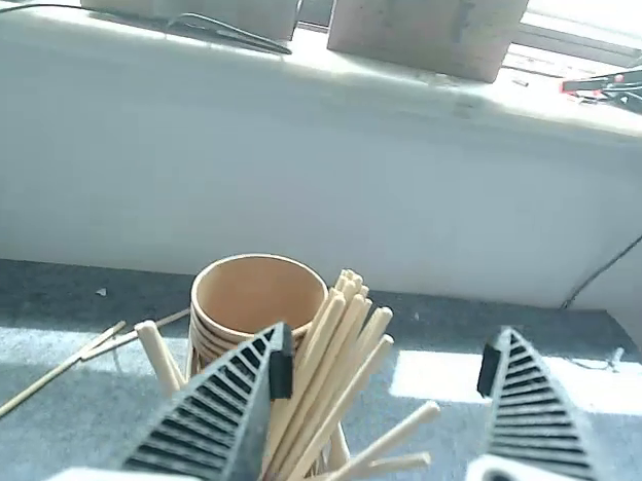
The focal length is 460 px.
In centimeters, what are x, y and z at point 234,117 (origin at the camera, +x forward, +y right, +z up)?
(45.1, -8.4, 11.8)

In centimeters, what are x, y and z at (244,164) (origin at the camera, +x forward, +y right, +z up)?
(48.0, -7.9, 7.8)

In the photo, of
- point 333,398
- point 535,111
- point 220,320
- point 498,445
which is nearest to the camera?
point 498,445

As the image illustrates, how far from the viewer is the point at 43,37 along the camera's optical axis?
1.295 ft

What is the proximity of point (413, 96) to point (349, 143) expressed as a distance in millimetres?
80

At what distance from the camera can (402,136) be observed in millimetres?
470

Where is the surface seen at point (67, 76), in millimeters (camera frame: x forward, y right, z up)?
(421, -226, 146)

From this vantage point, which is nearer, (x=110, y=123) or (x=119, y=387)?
(x=119, y=387)

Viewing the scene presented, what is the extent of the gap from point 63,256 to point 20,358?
156 mm

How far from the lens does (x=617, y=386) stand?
0.52m

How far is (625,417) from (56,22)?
657mm

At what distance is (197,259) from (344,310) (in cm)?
35.2

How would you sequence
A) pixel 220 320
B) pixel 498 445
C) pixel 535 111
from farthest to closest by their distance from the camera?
pixel 535 111 → pixel 220 320 → pixel 498 445

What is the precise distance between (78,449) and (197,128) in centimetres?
29.1

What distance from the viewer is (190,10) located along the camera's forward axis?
15.65 inches

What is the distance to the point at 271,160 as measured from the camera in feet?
1.57

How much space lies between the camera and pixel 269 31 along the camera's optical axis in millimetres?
408

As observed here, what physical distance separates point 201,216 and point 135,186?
7.2 cm

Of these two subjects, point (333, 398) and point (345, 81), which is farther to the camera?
point (345, 81)

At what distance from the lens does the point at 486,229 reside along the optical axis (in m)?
0.54

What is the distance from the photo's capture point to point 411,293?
0.59m

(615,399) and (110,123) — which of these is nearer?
(110,123)

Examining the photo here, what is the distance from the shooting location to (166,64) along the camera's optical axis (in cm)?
41.7
